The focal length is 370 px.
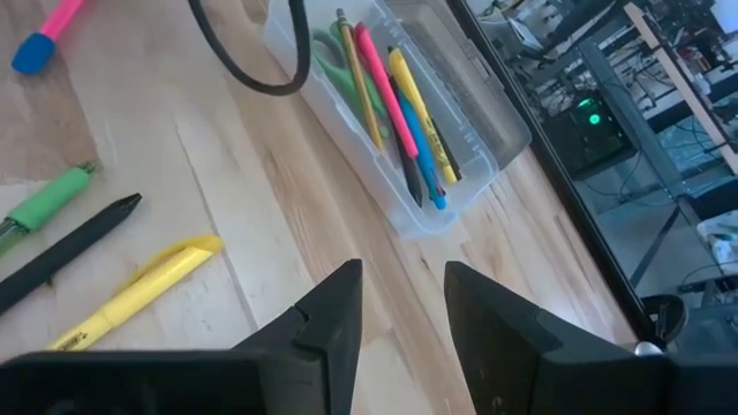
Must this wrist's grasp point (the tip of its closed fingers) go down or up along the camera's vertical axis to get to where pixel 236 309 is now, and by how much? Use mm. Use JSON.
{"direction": "down", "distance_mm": 35}

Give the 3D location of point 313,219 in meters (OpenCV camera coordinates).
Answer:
(-0.039, 0.006, 0.257)

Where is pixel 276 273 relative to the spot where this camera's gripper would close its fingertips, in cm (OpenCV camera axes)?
(-6.7, 1.9, 11.6)

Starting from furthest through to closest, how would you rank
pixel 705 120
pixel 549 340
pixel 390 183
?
pixel 705 120 > pixel 390 183 > pixel 549 340

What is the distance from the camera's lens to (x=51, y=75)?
0.196m

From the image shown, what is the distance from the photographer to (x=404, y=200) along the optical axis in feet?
0.887

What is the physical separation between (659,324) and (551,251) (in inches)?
7.76

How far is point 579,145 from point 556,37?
3.495ft

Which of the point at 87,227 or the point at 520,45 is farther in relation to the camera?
the point at 520,45

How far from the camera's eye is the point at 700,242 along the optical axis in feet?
11.983

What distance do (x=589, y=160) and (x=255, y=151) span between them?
282.1 cm

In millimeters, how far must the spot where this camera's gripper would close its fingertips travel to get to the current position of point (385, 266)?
171

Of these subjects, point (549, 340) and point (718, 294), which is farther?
point (718, 294)

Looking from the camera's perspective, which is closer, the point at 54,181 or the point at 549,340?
the point at 549,340

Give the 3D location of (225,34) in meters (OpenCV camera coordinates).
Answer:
(-0.109, -0.133, 0.279)

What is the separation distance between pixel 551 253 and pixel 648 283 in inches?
122.69

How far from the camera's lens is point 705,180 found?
2.551 meters

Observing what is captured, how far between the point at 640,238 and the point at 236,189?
3.745 metres

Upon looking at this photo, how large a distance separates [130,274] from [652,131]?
10.321 ft

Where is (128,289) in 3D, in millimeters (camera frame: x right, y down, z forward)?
(-111, 36, 171)

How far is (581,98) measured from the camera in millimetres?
2620

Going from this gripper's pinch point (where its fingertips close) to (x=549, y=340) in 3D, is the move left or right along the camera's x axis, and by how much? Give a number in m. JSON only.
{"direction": "right", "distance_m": 0.019}

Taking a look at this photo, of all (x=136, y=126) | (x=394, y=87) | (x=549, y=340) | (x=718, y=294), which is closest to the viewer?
(x=549, y=340)

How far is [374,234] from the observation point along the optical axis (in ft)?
0.933

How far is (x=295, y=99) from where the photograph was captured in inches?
11.58

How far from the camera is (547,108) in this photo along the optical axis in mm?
2944

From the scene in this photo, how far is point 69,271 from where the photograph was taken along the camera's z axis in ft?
0.548
